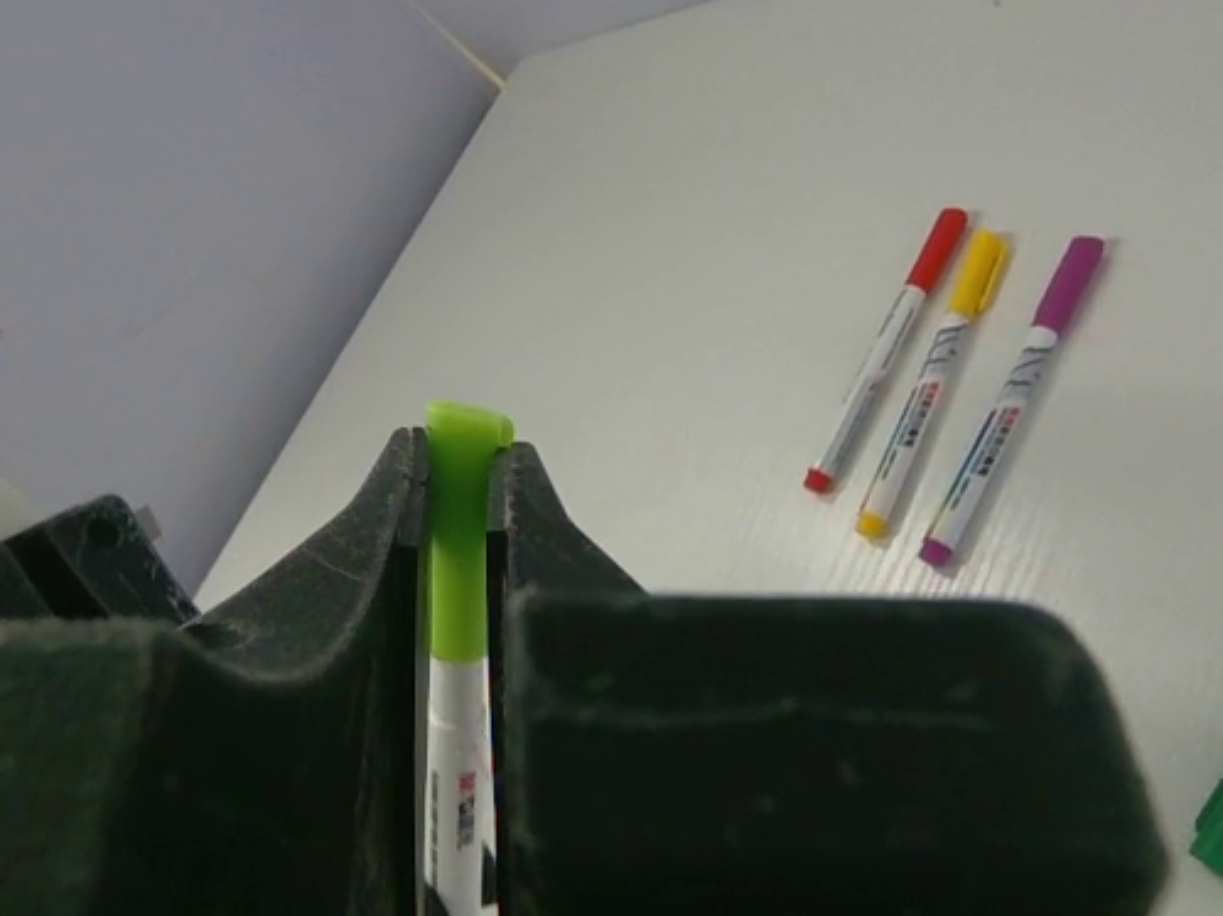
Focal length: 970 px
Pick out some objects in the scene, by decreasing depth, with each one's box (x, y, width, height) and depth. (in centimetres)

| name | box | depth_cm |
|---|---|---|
| red marker | [806, 209, 162, 285] | 41.9 |
| yellow marker | [857, 228, 152, 312] | 39.5 |
| purple marker | [921, 236, 184, 331] | 36.2 |

